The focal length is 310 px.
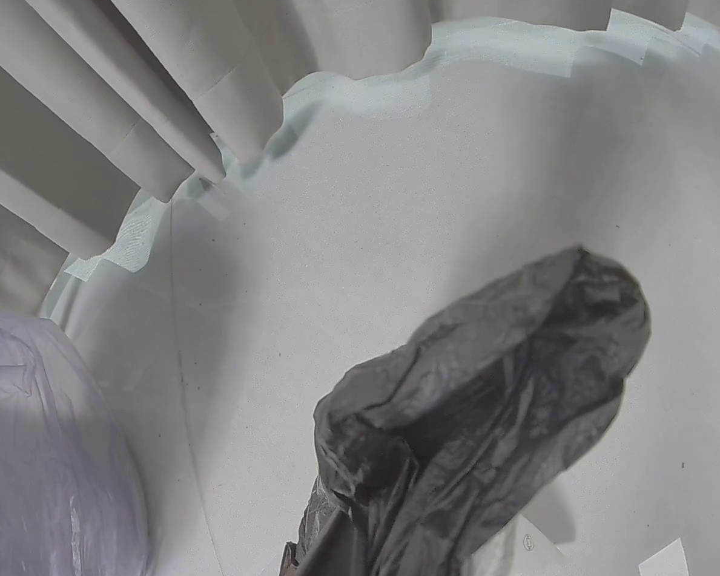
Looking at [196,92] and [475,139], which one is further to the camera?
[475,139]

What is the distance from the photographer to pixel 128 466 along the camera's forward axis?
0.208 metres

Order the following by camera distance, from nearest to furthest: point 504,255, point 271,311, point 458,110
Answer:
point 504,255
point 271,311
point 458,110

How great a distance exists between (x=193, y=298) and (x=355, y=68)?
28.4 cm

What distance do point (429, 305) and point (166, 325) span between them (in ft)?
0.819

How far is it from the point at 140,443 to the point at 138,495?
0.051m

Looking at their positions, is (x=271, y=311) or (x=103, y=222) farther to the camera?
(x=103, y=222)

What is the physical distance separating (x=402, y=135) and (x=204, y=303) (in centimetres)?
24.8

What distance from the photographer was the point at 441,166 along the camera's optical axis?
269 mm

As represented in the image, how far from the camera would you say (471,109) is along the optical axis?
0.294 metres

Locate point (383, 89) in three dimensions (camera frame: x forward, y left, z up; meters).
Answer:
(0.341, -0.026, 0.233)

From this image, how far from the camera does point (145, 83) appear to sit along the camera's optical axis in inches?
7.91

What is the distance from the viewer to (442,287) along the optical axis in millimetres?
220

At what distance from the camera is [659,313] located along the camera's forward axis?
0.545ft

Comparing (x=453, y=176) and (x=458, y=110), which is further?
(x=458, y=110)

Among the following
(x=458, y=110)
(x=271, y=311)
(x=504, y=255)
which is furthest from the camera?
(x=458, y=110)

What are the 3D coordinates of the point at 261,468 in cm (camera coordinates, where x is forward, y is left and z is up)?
(19.8, 7.3, -12.8)

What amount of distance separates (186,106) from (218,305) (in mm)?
180

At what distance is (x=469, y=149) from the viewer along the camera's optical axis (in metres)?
0.270

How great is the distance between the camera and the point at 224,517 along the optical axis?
0.188m

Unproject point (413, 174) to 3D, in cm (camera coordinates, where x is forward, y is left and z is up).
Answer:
(27.2, -4.7, 10.1)

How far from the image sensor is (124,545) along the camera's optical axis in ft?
0.517

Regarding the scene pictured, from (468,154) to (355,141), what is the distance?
11.4cm
